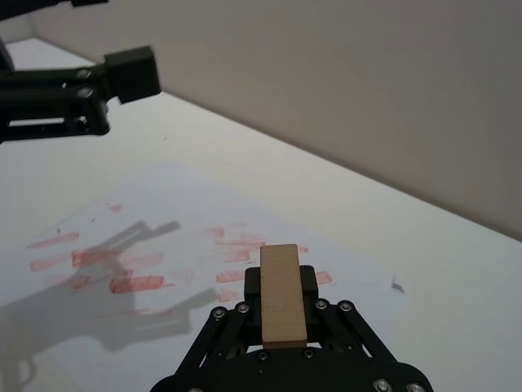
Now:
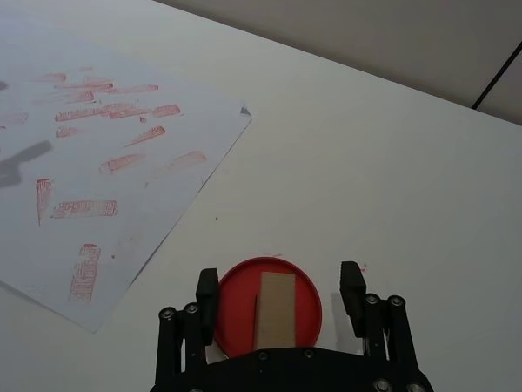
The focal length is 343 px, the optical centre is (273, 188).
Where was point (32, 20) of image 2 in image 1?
[197, 173]
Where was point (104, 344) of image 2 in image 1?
out of view
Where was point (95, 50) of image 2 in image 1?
[249, 206]
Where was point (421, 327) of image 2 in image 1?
out of view
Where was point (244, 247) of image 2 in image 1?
out of view
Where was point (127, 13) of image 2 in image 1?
[274, 168]
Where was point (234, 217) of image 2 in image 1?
out of view
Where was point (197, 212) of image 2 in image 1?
out of view
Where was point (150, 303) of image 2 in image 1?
out of view
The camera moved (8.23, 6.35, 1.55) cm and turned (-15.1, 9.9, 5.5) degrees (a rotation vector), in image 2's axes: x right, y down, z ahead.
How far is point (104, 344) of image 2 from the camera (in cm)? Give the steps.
Same point in image 1: out of view, so can't triangulate
Estimated depth ≈ 20.4 cm
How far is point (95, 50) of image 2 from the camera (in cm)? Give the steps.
Same point in image 1: (249, 206)
Lens distortion: small
Corrected for the turn = (249, 206) rotated by (15.1, -9.9, -5.5) degrees = (184, 119)
Parallax in x = 184 - 95 = 89 px
Pixels from centre = 184 - 273 = -89 px
Depth = (focal length * move right - pixels from centre * move ahead) / parallax = (343 * 8.23 - (-89) * 1.55) / 89 = (2822.89 - (-137.95)) / 89 = 2960.84 / 89 = 33.3 cm
